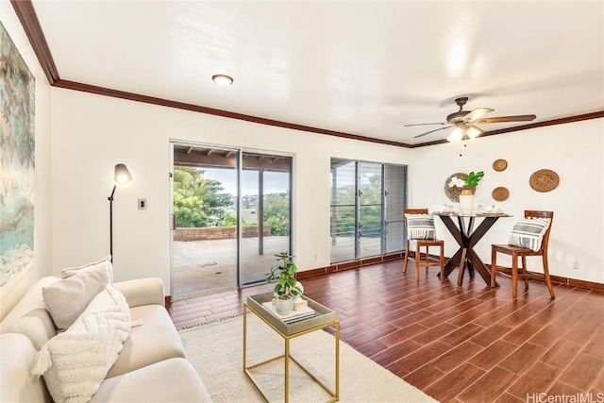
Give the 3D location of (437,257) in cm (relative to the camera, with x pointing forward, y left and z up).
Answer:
(580, -273, -112)

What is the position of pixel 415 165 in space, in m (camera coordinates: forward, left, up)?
(6.18, -2.44, 0.77)

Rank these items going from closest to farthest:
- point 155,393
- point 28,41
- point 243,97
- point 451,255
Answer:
point 155,393 → point 28,41 → point 243,97 → point 451,255

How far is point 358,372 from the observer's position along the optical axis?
2150 millimetres

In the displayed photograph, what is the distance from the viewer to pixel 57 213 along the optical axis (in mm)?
2838

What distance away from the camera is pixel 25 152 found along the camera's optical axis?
1833mm

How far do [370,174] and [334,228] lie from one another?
140 centimetres

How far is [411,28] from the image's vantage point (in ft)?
6.47

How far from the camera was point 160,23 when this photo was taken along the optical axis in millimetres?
1921

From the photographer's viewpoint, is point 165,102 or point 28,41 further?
point 165,102

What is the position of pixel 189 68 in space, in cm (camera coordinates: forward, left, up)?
(257, 101, 119)

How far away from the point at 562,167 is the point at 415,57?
350cm

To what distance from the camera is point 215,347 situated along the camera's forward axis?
249cm

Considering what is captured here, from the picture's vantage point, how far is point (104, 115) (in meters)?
3.07

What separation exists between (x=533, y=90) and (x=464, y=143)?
230cm

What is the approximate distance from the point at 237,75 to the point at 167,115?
1.25 metres

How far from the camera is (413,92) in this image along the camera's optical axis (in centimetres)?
318

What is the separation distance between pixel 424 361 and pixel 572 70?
2.89m

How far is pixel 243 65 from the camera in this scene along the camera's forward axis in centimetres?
251

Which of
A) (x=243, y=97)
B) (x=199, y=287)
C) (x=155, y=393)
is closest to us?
(x=155, y=393)

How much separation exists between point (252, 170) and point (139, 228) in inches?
65.5

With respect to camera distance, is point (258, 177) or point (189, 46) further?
point (258, 177)

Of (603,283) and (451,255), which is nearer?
(603,283)
